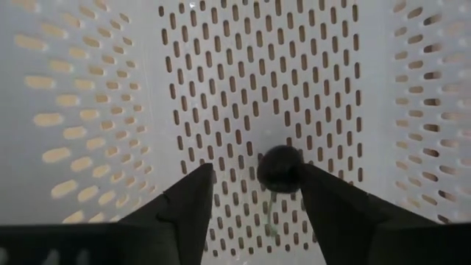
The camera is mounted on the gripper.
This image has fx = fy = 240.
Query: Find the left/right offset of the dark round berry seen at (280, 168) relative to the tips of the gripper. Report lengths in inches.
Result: right: 0.4
